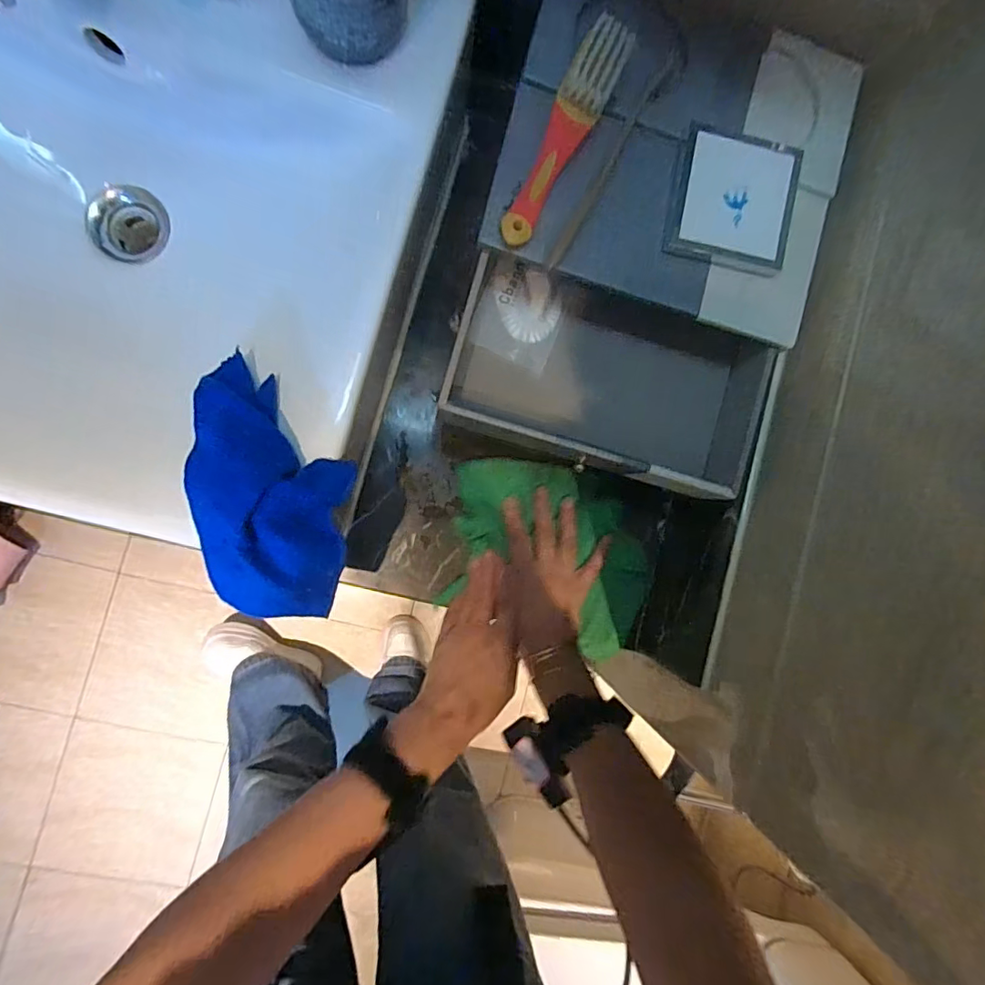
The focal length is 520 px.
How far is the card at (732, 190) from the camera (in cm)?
37.8
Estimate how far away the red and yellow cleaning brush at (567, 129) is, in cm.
35.4
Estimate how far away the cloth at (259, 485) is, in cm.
32.9
